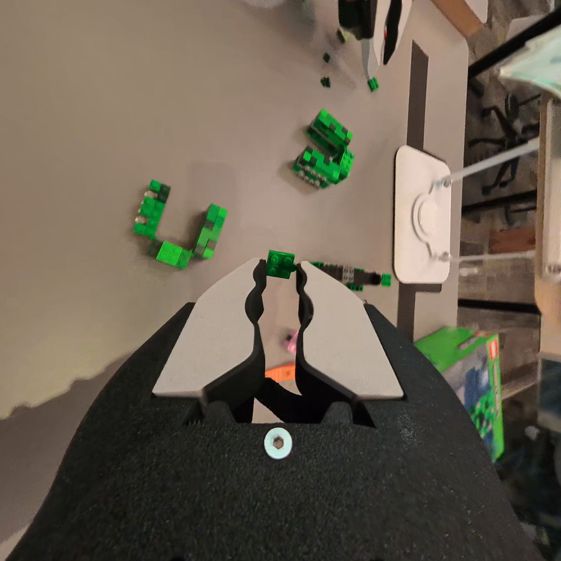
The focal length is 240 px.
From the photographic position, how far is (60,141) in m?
0.184

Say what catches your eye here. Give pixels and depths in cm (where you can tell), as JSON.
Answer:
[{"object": "green box", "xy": [467, 379], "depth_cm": 34.7}, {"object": "blocky green assembly", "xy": [327, 152]}, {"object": "U-shaped green assembly", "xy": [173, 254], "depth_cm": 20.1}]

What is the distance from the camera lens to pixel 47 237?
0.596 ft

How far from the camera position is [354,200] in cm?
34.0

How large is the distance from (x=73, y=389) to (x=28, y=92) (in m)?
0.229

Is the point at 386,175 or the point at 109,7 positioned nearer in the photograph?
the point at 109,7

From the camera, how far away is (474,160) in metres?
1.878

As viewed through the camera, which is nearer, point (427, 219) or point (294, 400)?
point (294, 400)

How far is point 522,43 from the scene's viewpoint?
1.496 metres

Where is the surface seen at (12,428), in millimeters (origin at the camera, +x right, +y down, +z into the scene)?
(-197, 109, 173)

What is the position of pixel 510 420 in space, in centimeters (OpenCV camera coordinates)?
(215.1, 131.0, 220.0)

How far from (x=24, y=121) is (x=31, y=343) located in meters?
0.166

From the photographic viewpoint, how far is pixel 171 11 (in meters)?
0.221

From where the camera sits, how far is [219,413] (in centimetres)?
5.7

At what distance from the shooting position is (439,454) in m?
0.051

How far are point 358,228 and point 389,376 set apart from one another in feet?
1.011

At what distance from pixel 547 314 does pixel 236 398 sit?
0.383m

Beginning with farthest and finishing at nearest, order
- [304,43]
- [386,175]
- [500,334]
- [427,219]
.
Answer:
[500,334] > [427,219] > [386,175] > [304,43]
